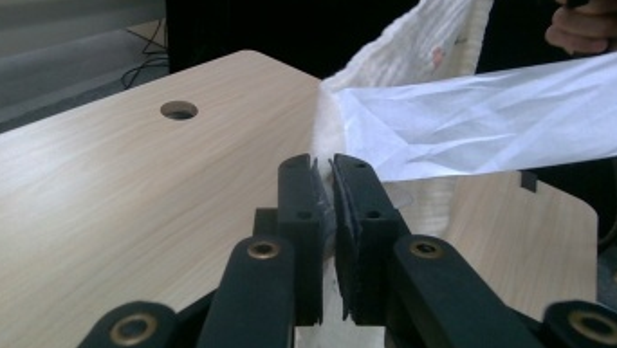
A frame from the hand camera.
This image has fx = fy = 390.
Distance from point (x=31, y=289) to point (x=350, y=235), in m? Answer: 0.316
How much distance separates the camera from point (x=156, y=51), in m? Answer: 2.015
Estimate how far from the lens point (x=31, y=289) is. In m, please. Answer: 0.291
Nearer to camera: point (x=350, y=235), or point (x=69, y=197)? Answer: point (x=350, y=235)
